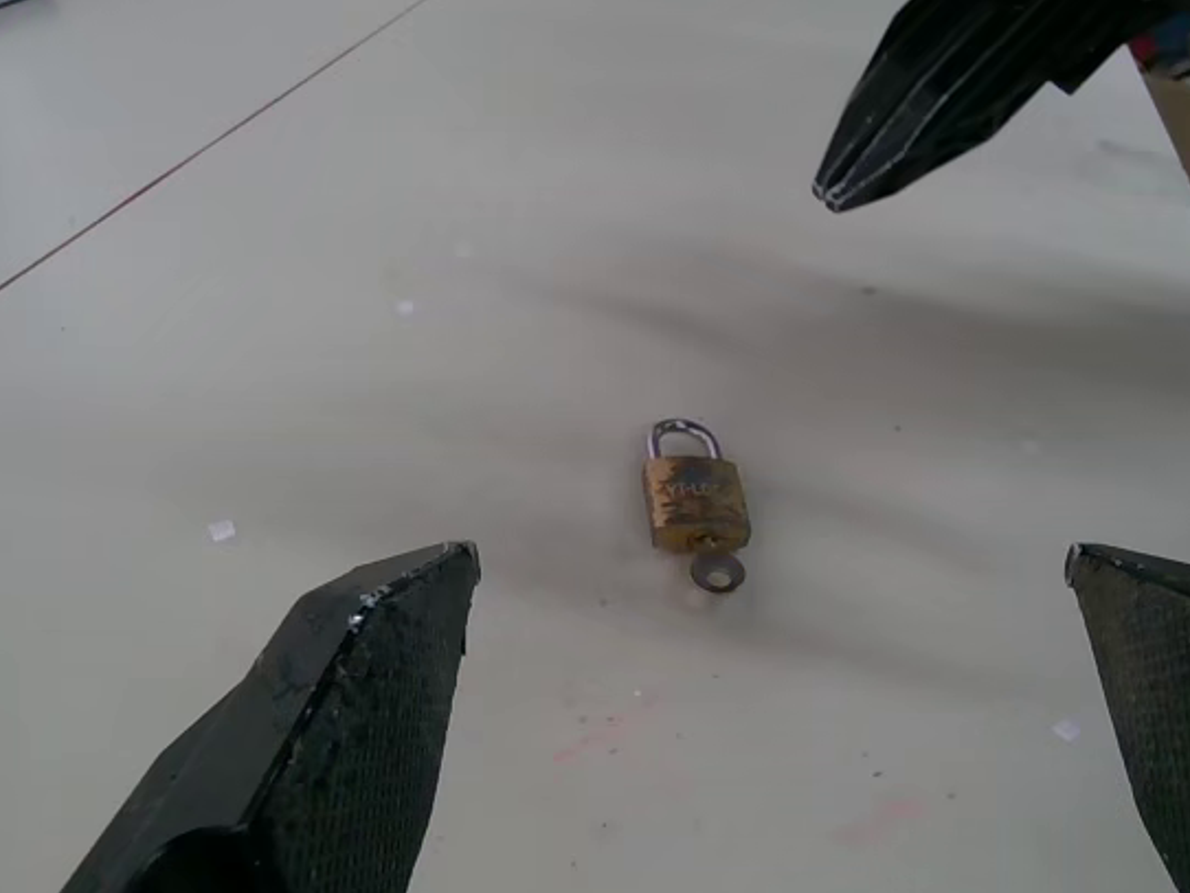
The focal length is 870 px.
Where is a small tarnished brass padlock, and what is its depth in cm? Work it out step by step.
Pixel: (697, 503)
Endpoints: (647, 495), (738, 480)
Span in pixels = √((738 − 647)² + (495 − 480)²) = 92 px
Physical span ≈ 2.2 cm
Depth = focal length × physical span / span in pixels = 870 × 2.2 / 92 = 20.8 cm
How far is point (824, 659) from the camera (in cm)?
18.1
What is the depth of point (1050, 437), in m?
0.24
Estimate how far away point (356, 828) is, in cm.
6.8
